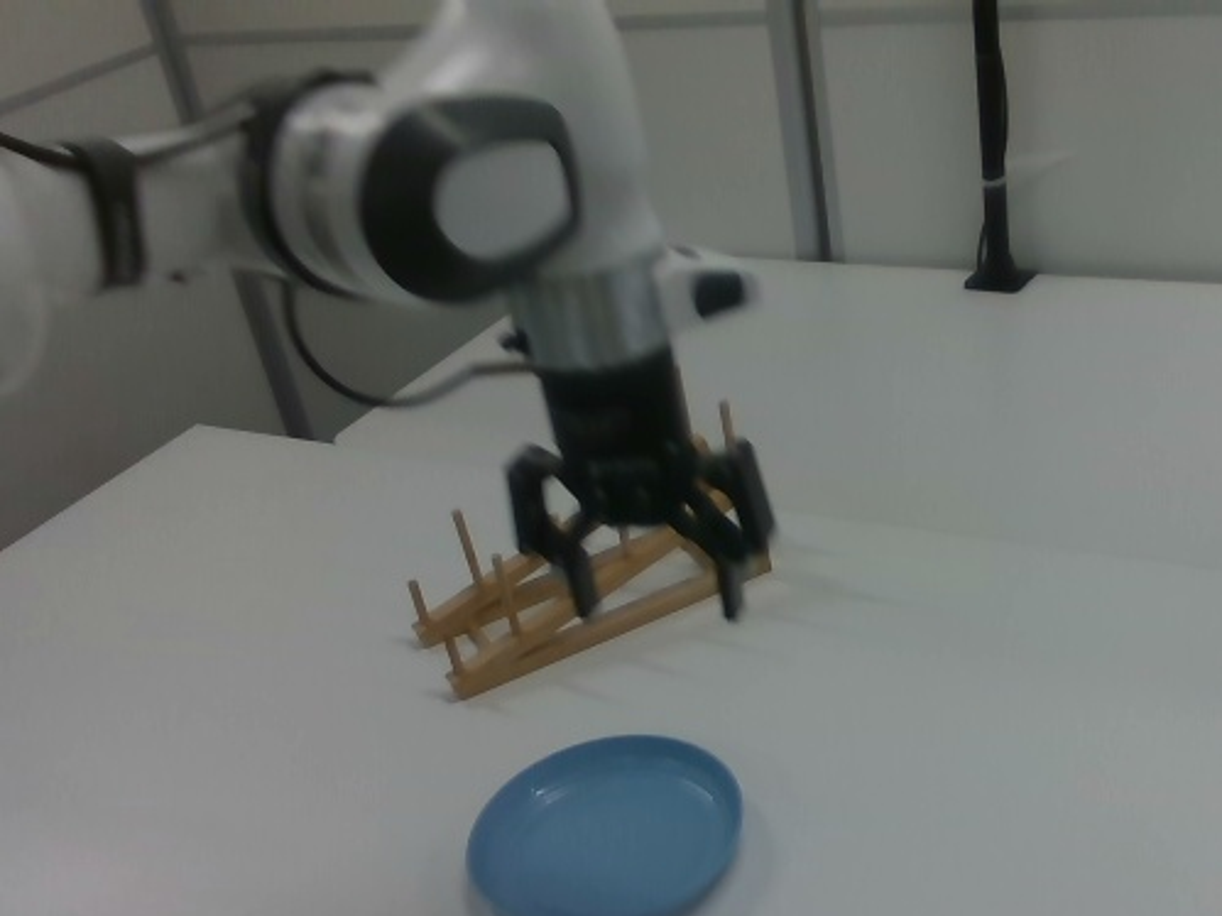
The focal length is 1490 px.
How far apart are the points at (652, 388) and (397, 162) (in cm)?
18.7
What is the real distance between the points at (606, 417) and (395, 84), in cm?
19.2
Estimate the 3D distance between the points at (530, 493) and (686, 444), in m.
0.099
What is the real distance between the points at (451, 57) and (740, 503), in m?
0.269
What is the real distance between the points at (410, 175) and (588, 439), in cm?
18.4
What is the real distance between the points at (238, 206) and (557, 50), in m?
0.169
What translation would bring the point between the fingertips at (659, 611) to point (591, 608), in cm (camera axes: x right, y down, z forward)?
-4.2, -0.1, 0.9
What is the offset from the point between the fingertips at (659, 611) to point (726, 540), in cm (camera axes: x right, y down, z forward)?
4.0, -4.0, -4.3
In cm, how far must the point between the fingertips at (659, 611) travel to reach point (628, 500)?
7.9
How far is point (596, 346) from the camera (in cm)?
75.0
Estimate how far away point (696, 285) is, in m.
0.773
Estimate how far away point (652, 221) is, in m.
0.754
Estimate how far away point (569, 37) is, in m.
0.689
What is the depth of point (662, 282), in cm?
75.6
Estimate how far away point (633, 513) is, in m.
0.830
